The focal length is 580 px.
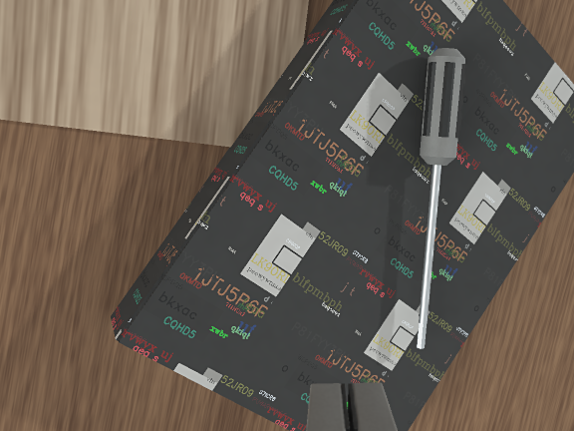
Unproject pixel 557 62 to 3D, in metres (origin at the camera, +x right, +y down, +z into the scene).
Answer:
(0.122, -0.069, 0.257)

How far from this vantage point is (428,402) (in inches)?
10.38

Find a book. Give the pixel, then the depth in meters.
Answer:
(353, 209), 0.206 meters

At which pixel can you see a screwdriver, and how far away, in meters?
(438, 145), 0.200 meters

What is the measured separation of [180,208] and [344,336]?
76mm

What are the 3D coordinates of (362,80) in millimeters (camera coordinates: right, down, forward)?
(26, -46, 199)

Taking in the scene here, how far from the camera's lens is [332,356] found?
0.21 metres

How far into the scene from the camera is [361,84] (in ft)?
0.65

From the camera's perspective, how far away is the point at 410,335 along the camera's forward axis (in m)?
0.22

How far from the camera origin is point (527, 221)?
0.24m

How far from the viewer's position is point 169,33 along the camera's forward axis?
0.646 ft

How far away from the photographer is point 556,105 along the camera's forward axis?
23.1 cm

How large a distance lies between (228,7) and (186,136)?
4.6cm

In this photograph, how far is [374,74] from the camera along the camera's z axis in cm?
20.0

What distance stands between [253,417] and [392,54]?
15.0 centimetres

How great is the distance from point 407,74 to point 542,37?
0.09 meters
